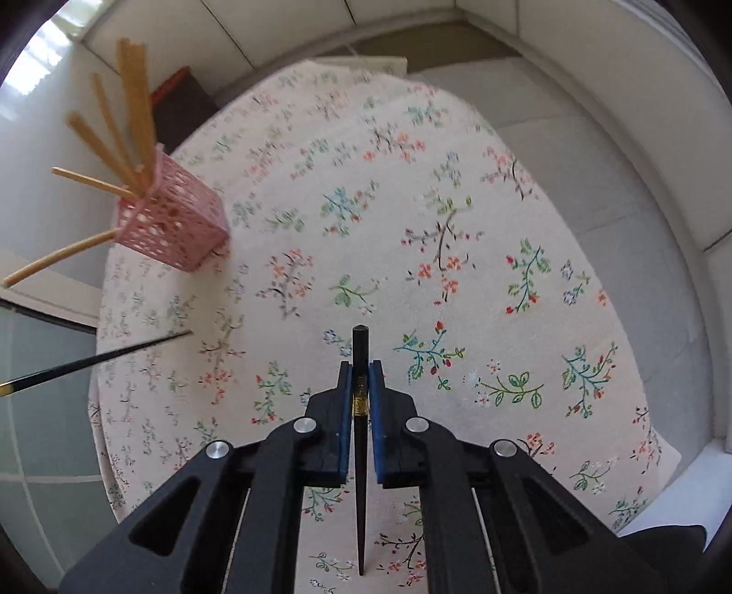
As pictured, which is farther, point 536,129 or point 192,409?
point 536,129

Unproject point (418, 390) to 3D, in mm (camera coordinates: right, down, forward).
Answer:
(36, 55, 167)

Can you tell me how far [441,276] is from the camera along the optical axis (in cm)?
18.0

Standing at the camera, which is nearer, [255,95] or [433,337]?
[433,337]

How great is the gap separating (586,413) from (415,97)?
31.4cm

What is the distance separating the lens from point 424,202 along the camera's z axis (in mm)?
197

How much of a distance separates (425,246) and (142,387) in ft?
1.095

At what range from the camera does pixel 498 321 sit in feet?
0.532

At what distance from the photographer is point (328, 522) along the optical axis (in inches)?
6.23

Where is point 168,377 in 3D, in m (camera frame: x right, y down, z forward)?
(-0.199, 0.078, 0.234)

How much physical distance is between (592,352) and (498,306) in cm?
7.6

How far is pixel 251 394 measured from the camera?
20.1 centimetres

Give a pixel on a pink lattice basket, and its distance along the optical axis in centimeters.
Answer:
(179, 228), 20.7 centimeters

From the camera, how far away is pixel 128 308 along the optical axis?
11.41 inches

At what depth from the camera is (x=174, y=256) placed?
230 millimetres

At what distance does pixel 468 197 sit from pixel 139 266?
0.406 m

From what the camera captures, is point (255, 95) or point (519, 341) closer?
point (519, 341)

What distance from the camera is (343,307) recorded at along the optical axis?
0.640 feet
